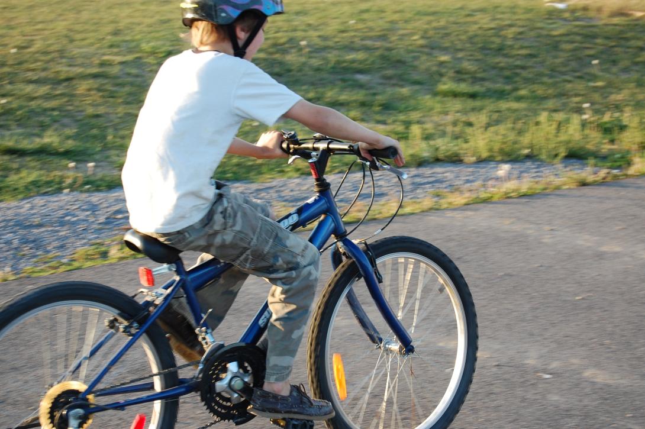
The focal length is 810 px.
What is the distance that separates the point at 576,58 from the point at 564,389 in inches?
345

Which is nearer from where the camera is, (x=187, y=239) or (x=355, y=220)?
(x=187, y=239)

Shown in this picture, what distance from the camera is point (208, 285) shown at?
10.4ft

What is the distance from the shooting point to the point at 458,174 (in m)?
7.30

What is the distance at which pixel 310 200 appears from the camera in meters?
3.29

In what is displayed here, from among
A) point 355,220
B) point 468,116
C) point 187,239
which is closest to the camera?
point 187,239

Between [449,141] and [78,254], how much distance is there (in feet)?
13.5

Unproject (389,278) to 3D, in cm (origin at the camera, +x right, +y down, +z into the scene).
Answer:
(29, 28, 355)

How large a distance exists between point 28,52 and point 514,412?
9.15 meters

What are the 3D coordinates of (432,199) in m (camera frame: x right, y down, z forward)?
(0.91, -0.13, 6.65)

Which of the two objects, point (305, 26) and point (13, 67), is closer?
point (13, 67)

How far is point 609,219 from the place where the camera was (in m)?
6.15

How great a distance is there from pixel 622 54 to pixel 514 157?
17.0 ft

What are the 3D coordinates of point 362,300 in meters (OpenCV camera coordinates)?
(0.18, 0.38, 3.57)

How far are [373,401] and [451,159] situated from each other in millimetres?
4374

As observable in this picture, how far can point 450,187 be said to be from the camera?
22.8ft

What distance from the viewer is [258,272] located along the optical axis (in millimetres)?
3072

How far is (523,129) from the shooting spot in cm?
866

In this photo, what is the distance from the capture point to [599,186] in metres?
6.91

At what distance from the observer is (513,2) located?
47.9 feet

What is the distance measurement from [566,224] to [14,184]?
14.9 ft

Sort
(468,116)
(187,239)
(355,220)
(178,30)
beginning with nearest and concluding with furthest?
1. (187,239)
2. (355,220)
3. (468,116)
4. (178,30)

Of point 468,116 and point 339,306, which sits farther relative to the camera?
point 468,116
